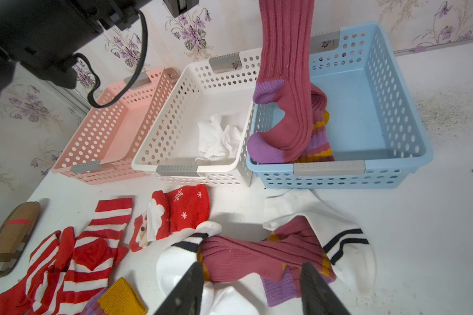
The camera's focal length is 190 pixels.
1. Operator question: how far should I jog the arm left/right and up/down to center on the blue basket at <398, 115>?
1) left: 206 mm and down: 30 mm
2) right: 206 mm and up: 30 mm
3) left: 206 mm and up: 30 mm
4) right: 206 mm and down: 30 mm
2) right: 206 mm and up: 30 mm
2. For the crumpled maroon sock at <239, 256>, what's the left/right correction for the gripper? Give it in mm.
left: 12 mm
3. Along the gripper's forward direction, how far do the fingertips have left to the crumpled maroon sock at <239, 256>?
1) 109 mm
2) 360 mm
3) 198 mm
1) 109 mm
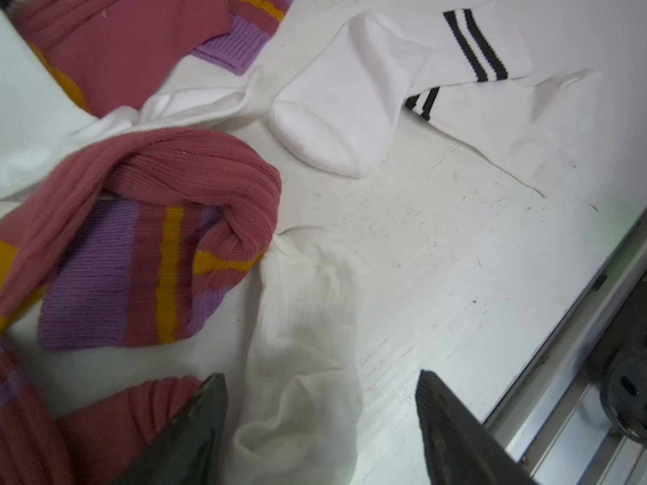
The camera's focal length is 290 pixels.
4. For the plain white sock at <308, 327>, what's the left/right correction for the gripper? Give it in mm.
left: 8 mm
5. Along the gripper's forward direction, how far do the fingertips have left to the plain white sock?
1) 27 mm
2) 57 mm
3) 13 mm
2) 57 mm
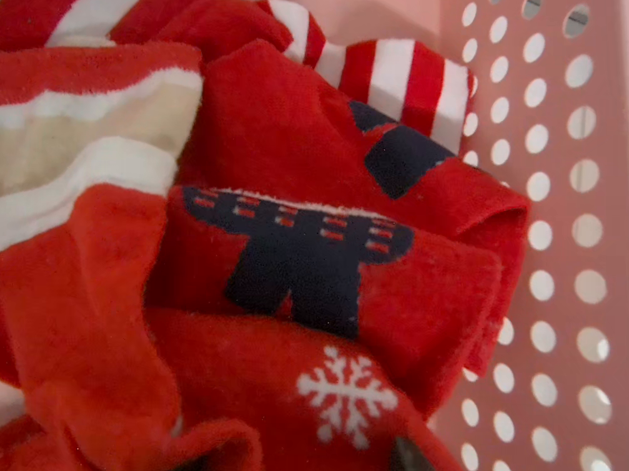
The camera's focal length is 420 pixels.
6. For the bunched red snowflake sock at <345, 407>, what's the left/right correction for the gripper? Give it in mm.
right: 10 mm
